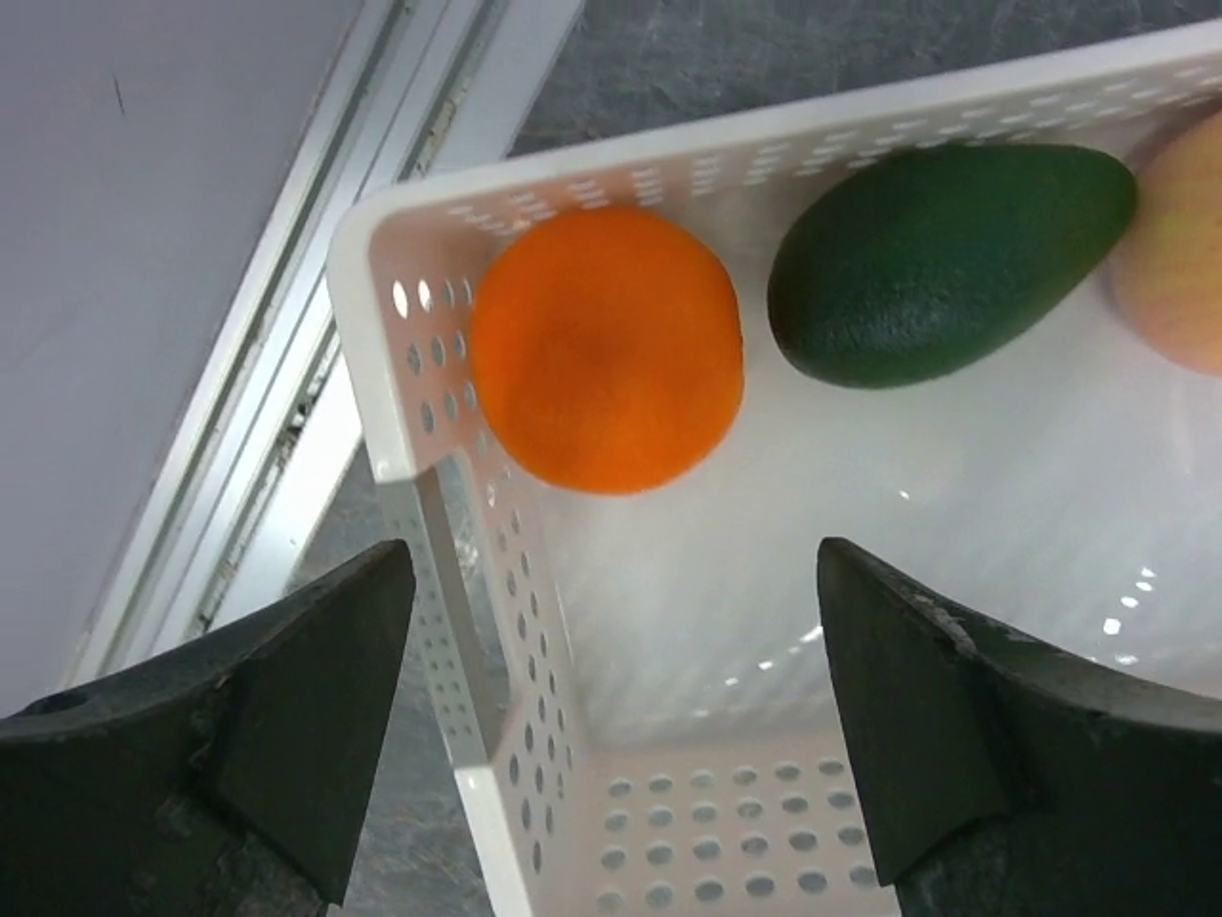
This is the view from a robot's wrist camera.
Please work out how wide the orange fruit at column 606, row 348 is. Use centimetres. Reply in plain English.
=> The span of the orange fruit at column 606, row 348 from edge to edge is 7.2cm.
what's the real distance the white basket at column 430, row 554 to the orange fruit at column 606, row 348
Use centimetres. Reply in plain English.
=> In the real scene, the white basket at column 430, row 554 and the orange fruit at column 606, row 348 are separated by 6.6cm, point to point.
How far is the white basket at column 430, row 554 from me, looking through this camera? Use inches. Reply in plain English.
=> The white basket at column 430, row 554 lies at roughly 7.0in from the camera.
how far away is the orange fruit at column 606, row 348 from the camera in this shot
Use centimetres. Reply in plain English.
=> The orange fruit at column 606, row 348 appears at a camera distance of 18.5cm.
